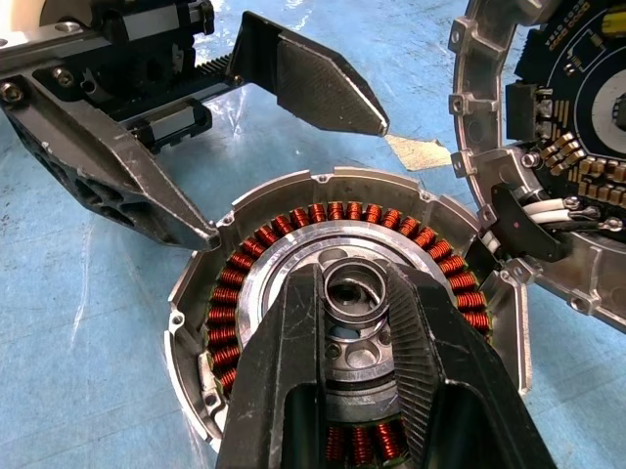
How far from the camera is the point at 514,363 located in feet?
0.307

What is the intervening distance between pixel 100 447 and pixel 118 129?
8.8cm

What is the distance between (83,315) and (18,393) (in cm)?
2.8

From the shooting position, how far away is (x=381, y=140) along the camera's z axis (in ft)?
0.617

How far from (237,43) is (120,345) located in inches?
4.69

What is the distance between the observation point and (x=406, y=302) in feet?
0.279

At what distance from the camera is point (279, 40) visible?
13.6 cm

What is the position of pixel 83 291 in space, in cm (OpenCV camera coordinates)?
(-8.1, 1.9, 13.9)

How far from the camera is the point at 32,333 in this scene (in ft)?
0.424

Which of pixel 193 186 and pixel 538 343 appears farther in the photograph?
pixel 193 186

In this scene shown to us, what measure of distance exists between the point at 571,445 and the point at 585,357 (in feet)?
0.094

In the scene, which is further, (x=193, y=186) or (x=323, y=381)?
(x=193, y=186)

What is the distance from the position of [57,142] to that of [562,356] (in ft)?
0.522

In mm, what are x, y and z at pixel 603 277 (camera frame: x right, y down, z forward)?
(65, 9, 85)

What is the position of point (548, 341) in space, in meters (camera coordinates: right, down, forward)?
(0.079, 0.034, 0.127)

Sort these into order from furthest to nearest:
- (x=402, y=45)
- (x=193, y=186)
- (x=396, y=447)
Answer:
(x=402, y=45) → (x=193, y=186) → (x=396, y=447)

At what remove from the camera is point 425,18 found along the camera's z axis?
0.876 ft

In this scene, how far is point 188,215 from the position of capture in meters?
0.087

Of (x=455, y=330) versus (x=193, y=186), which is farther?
(x=193, y=186)

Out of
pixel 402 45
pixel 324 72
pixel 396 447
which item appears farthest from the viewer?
pixel 402 45

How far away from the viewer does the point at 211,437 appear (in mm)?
87

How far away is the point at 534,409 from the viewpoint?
0.377 feet
